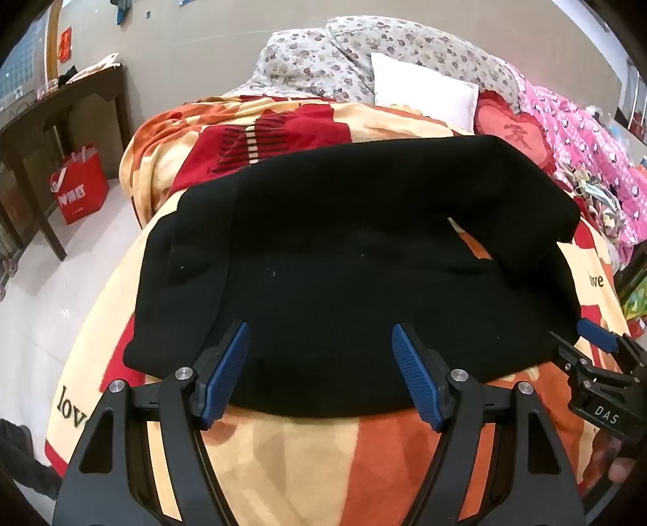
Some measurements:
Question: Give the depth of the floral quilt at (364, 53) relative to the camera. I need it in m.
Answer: 0.638 m

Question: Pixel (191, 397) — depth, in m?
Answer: 0.066 m

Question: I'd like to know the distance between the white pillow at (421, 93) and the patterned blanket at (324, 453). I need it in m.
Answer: 0.889 m

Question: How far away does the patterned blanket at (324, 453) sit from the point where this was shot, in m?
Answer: 0.117 m

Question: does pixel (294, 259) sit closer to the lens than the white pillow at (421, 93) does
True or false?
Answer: true

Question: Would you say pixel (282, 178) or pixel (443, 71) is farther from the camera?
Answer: pixel (443, 71)

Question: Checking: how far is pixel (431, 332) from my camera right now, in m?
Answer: 0.167 m

